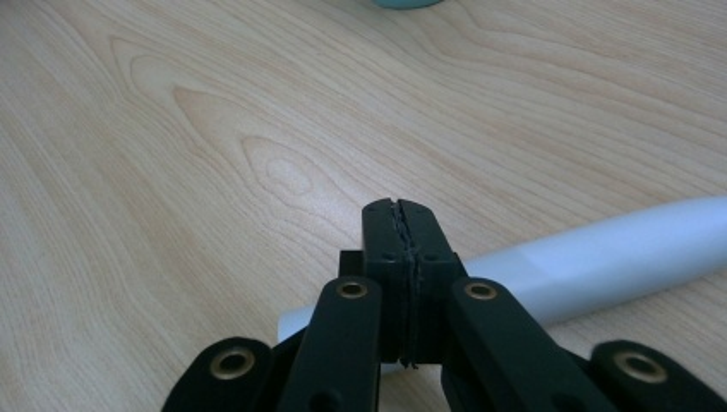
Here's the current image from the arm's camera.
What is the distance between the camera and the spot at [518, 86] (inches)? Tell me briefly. The estimated depth of the spot at [518, 86] from the camera is 6.4in.
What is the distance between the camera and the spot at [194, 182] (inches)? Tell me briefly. The estimated depth of the spot at [194, 182] from the camera is 6.4in.
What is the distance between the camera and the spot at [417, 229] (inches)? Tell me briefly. The estimated depth of the spot at [417, 229] from the camera is 3.5in.
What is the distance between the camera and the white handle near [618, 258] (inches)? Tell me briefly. The estimated depth of the white handle near [618, 258] from the camera is 4.3in.
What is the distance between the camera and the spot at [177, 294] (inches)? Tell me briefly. The estimated depth of the spot at [177, 294] from the camera is 5.5in.
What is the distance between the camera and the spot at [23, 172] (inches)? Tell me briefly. The estimated depth of the spot at [23, 172] from the camera is 7.0in.
